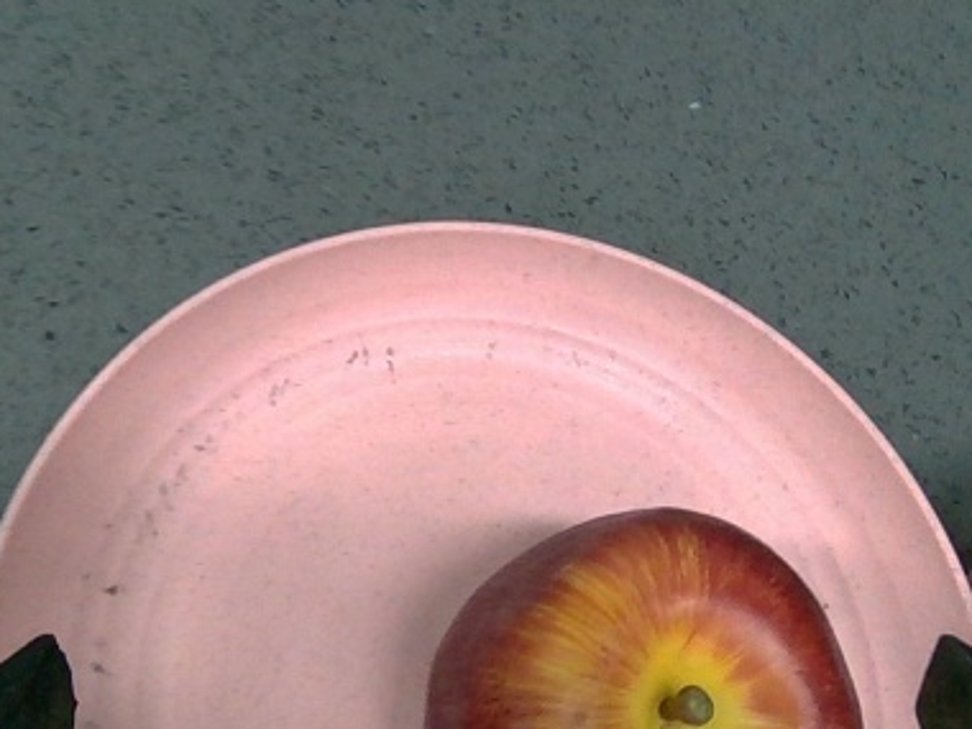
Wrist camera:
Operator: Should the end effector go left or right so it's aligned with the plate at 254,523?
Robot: Pretty sure it's left.
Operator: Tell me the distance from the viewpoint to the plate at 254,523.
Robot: Approximately 24.3 cm.
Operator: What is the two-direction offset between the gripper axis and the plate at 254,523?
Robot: Move the gripper 4.3 cm left and 6.2 cm down.
